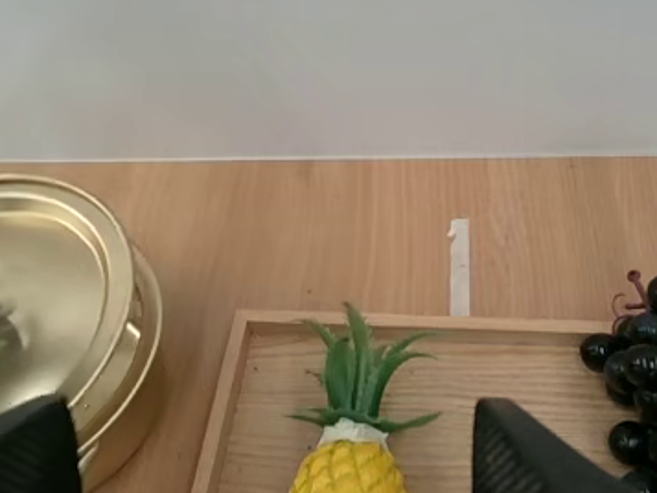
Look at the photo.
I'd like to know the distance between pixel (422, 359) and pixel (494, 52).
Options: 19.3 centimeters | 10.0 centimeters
19.3 centimeters
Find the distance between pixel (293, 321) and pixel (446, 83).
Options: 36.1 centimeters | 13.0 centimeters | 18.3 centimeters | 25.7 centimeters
18.3 centimeters
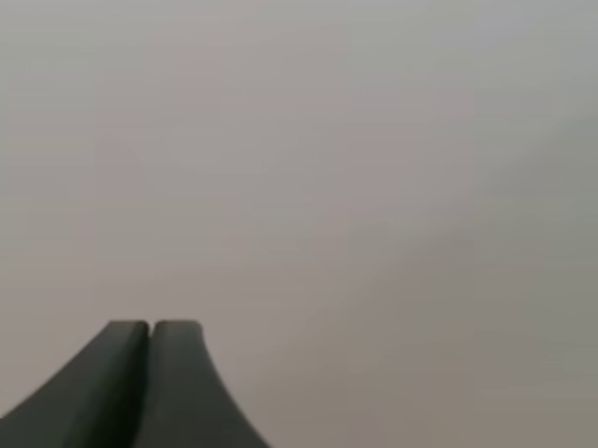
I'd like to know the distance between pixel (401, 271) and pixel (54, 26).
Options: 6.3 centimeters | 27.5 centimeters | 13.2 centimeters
27.5 centimeters
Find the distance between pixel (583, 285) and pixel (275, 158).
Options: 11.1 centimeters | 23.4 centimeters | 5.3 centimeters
23.4 centimeters
